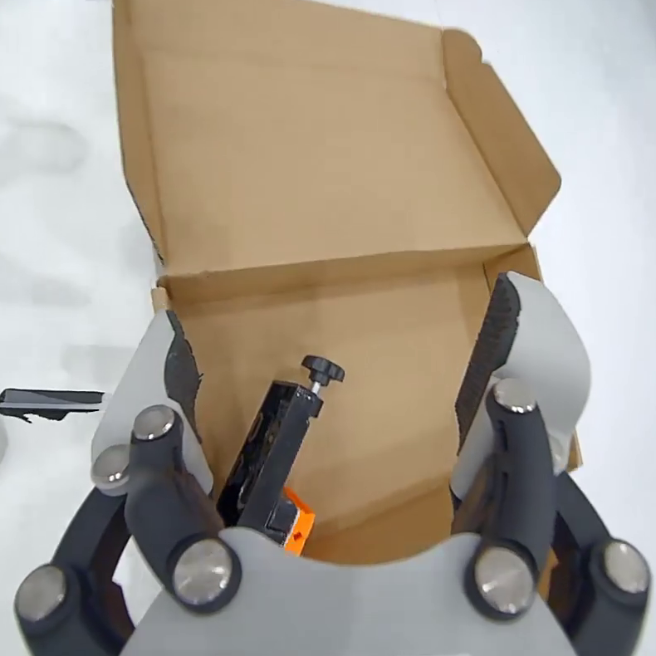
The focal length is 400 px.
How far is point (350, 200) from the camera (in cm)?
31.3
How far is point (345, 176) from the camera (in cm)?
32.4
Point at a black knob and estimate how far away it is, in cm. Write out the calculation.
Pixel: (324, 371)
Opposite edges: (302, 363), (343, 380)
Apparent size = sqrt((343 - 302)^2 + (380 - 363)^2) = 44 px
Physical size: about 3.3 cm
Distance = focal length * physical size / apparent size = 400 * 3.3 / 44 = 30.0 cm
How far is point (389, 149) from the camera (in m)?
0.36
